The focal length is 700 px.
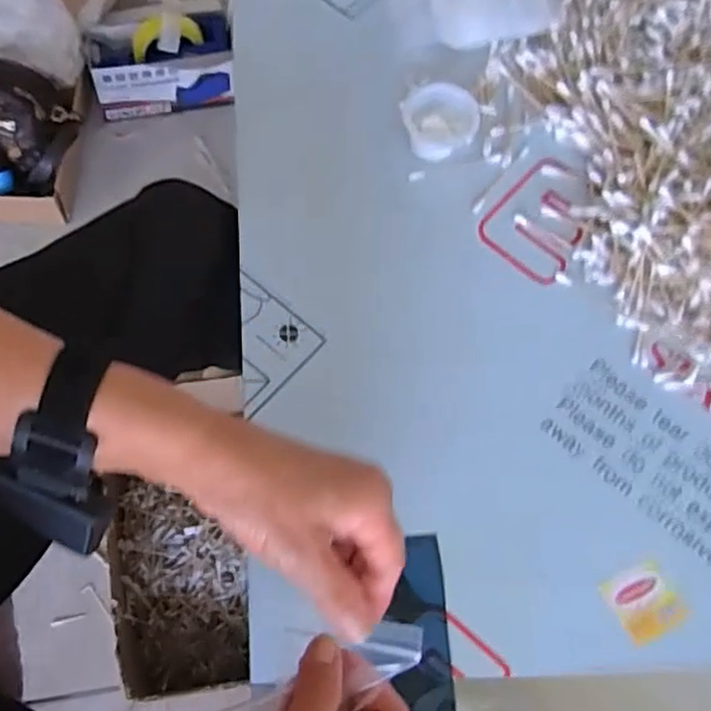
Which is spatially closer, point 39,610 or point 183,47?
point 39,610

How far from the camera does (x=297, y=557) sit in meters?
0.291

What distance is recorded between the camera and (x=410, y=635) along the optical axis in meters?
0.323

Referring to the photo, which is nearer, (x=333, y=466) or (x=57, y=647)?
(x=333, y=466)

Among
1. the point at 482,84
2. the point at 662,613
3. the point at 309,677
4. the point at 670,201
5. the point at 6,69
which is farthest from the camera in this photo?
the point at 6,69

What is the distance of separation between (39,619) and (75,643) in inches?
2.18

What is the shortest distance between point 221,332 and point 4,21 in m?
0.716

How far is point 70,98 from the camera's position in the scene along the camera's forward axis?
1032 millimetres

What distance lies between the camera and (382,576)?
1.083 ft

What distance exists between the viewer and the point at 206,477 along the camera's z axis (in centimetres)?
28.4

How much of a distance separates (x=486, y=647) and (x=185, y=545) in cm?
43.8

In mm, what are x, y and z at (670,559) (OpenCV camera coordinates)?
(200, 135, 468)

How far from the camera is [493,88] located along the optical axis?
595 mm

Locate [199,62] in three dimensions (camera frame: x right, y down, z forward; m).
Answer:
(-0.234, -0.415, 1.063)

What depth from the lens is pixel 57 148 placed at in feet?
3.215

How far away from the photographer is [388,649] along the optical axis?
1.060ft

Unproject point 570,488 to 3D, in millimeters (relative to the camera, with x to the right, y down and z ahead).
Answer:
(140, 92, 480)

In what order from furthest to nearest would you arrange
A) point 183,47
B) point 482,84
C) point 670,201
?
point 183,47
point 482,84
point 670,201

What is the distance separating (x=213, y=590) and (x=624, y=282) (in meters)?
0.520

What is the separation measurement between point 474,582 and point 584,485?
10.0cm

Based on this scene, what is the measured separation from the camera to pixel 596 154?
1.875 ft

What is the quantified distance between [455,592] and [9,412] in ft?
0.973
